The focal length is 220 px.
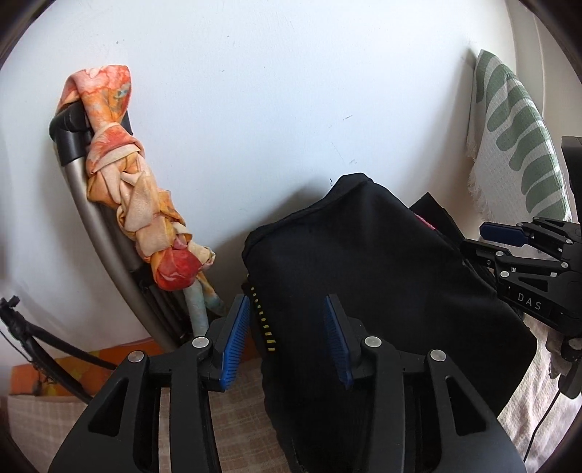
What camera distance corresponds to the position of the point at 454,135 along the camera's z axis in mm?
299

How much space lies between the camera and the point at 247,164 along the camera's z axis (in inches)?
7.91

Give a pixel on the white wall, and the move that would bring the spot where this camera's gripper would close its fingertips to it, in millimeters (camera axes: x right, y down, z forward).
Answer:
(273, 91), offset (-12, -168, 38)

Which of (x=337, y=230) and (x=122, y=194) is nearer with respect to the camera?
(x=122, y=194)

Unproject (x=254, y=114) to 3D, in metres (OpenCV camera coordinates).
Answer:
(-0.029, -0.112, 0.175)

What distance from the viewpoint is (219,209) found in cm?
21.5

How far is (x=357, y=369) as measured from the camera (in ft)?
0.206

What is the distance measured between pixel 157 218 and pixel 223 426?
0.233 m

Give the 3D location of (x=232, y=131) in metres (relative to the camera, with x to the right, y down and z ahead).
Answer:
(-0.048, -0.096, 0.177)

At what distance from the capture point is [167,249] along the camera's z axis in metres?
0.143

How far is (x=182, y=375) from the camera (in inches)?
2.29

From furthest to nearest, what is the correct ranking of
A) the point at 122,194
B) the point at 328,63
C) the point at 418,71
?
1. the point at 418,71
2. the point at 328,63
3. the point at 122,194

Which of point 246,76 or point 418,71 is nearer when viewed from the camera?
point 246,76

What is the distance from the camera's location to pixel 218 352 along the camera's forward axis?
7.2cm

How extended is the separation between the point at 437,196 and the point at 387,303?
35.1 cm

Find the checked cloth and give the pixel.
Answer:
(47, 415)

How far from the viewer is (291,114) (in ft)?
0.618

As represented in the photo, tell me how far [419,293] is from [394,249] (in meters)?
0.048

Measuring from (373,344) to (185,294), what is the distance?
0.513 feet
